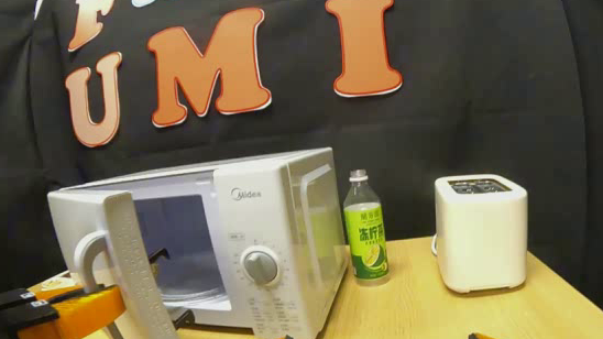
distance camera the spot at pixel [568, 48]
Tell me briefly.
It's 60.2 cm away.
What depth does the camera see the spot at pixel [516, 22] at? Tell me briefly.
It's roughly 64.1 cm from the lens.
30 cm — is the spot at pixel [581, 138] closer than that to the camera?
no
Estimate the distance between the camera and the spot at pixel [339, 73]. Tell me briefly.
Around 78.2 cm.
Checking: how far is the spot at pixel [570, 240] from my camera right now? Tell me briefly.
Depth: 65.2 cm.
